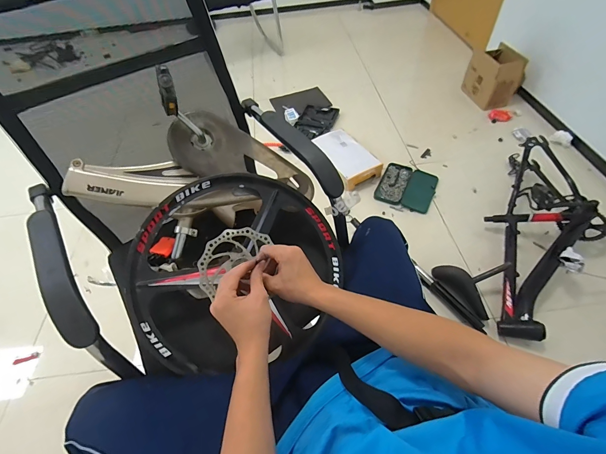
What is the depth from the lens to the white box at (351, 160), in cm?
153.4
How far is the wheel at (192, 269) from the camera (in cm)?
60.9
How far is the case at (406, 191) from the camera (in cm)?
146.2
